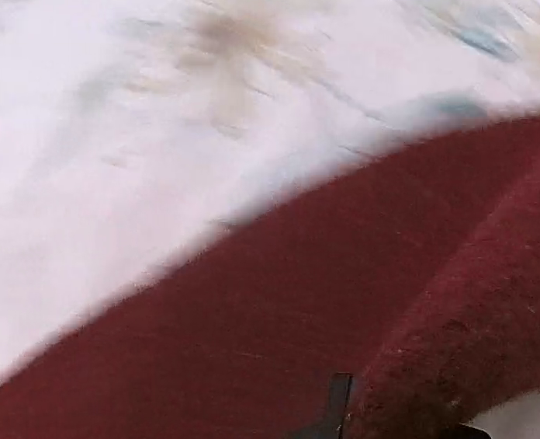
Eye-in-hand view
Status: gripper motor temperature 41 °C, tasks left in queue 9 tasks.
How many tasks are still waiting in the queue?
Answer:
9 tasks
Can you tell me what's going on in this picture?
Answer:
It is a blurry close-up of a dark red, curved, fuzzy-looking surface against a pale background with smudgy brown and teal markings, with a bit of something black at the bottom edge.
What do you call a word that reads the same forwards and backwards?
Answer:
A palindrome
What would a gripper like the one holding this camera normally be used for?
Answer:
Grasping and moving things
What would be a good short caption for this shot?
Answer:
A sweep of deep red curves across a blurred, pale patterned background.
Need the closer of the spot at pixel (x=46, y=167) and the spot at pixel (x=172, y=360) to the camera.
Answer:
the spot at pixel (x=172, y=360)
